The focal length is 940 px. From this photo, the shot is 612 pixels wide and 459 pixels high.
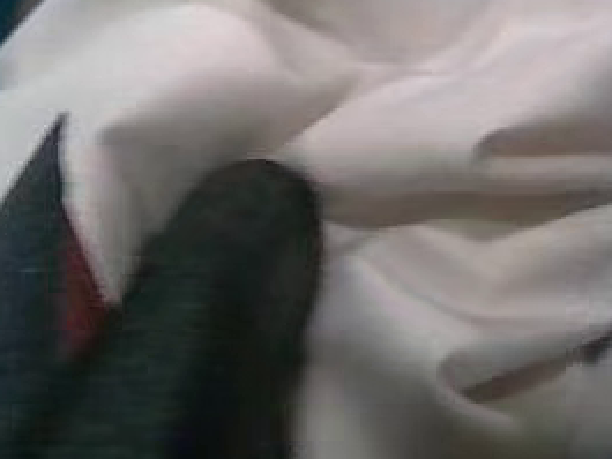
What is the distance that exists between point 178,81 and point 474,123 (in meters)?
0.03

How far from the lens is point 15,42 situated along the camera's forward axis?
13.1 cm

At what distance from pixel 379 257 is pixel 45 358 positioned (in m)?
0.04

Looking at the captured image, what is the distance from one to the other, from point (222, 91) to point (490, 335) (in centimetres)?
3.9

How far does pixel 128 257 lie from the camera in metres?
0.10

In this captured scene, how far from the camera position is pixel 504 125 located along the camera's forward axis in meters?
0.09

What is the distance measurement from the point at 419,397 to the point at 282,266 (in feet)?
0.06

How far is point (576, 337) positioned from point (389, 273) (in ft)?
0.07

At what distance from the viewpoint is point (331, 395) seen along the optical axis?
96 mm

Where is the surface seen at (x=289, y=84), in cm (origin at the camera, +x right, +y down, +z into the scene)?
(-0.2, -1.6, 10.6)

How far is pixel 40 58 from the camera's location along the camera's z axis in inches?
4.98

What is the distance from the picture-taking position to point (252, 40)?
107 mm

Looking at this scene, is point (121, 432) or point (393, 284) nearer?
point (121, 432)

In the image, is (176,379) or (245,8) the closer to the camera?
(176,379)

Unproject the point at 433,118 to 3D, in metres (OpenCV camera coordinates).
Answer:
(0.013, -0.011, 0.097)

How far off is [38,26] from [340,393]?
6.5 centimetres

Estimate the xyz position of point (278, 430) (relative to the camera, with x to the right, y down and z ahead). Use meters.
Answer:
(-0.002, 0.018, 0.089)

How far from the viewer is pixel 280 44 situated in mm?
109

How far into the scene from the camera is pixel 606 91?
0.09 m

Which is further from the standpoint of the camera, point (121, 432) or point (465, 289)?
point (465, 289)

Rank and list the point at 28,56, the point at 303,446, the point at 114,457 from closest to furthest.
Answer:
the point at 114,457 < the point at 303,446 < the point at 28,56

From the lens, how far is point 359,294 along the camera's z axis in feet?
0.33

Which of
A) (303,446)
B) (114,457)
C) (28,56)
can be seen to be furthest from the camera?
(28,56)
